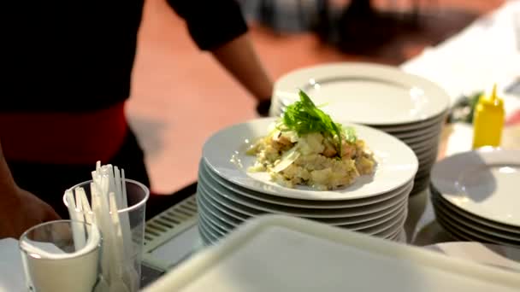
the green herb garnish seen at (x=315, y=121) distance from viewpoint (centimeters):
152
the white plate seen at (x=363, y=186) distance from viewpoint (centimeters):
150
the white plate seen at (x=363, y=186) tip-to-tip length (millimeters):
295
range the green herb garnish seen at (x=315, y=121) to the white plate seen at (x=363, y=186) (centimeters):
11
